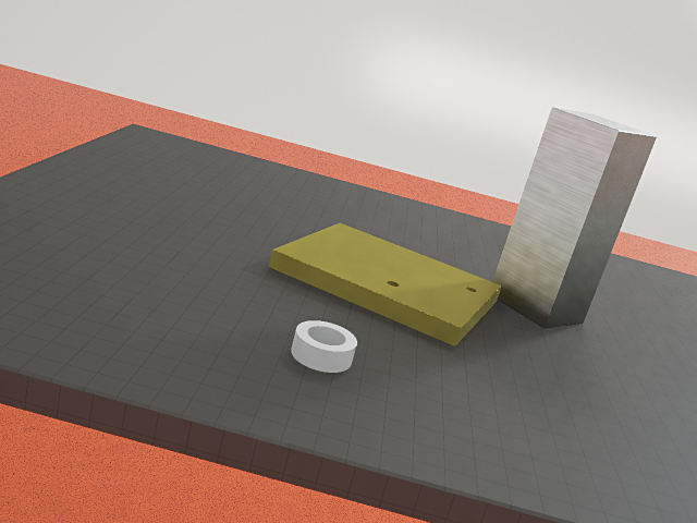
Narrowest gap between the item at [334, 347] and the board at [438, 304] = 3.8 inches
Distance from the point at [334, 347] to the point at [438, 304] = 6.7 inches
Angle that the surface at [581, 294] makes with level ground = 90°
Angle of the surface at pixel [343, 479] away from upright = 0°
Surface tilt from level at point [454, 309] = 0°
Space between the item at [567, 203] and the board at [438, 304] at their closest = 0.2 inches
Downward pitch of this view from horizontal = 20°
